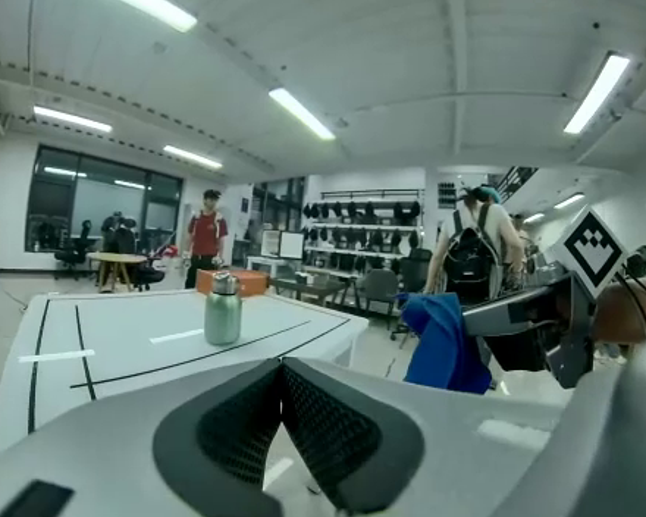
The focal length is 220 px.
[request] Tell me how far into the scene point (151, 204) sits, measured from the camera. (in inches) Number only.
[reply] 162.6
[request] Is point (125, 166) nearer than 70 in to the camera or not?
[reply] No.
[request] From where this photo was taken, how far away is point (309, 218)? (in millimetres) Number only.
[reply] 3993
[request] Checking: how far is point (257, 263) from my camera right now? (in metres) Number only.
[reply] 3.848
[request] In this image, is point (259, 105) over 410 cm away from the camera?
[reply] No.
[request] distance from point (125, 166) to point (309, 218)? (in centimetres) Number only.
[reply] 420.5
